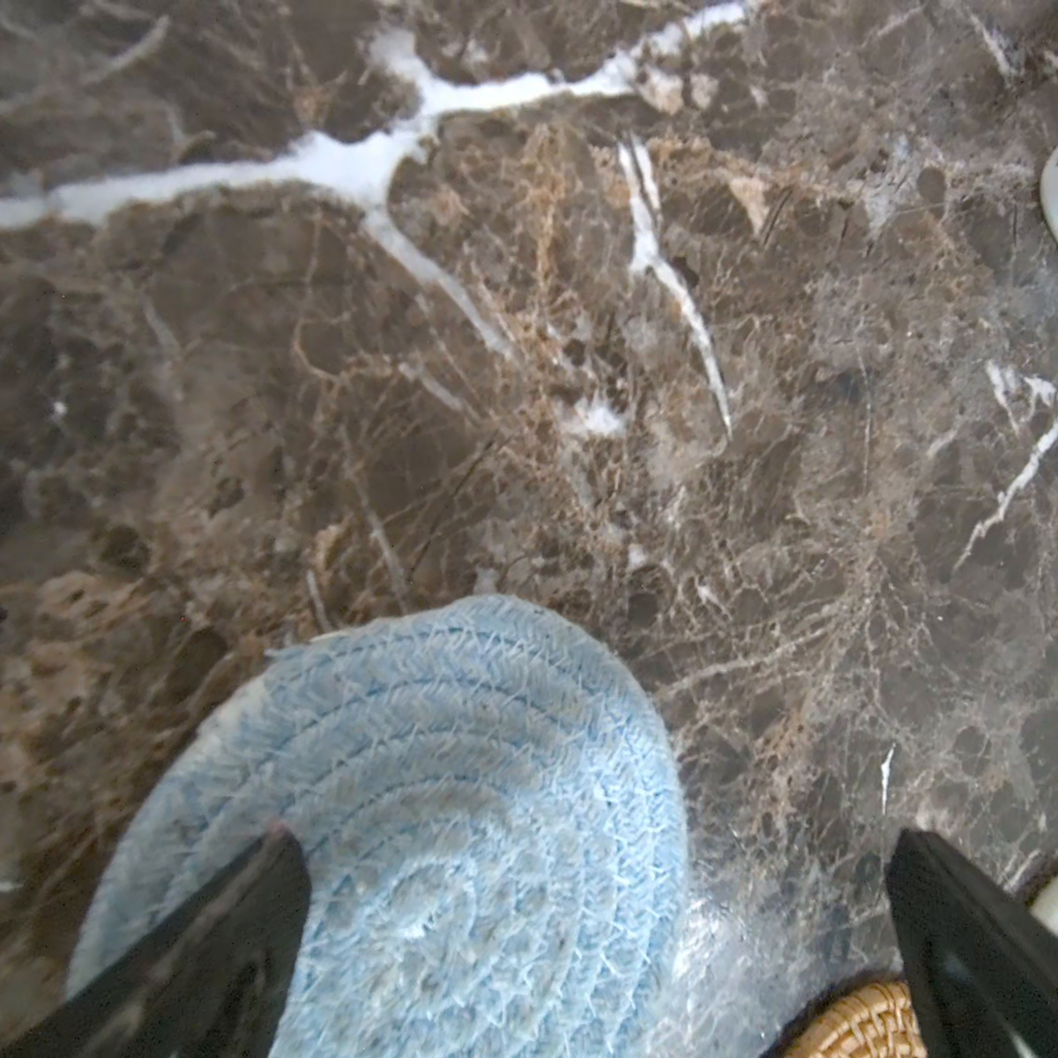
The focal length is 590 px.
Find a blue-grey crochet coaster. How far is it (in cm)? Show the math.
Pixel: (451, 743)
Endpoints: (130, 827), (684, 827)
Span in the image = 684 − 130 = 554 px
Physical span ≈ 10.1 cm
Distance = focal length × physical span / span in the image = 590 × 10.1 / 554 = 10.8 cm
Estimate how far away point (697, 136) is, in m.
0.157
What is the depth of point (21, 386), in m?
0.091
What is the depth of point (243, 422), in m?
0.104
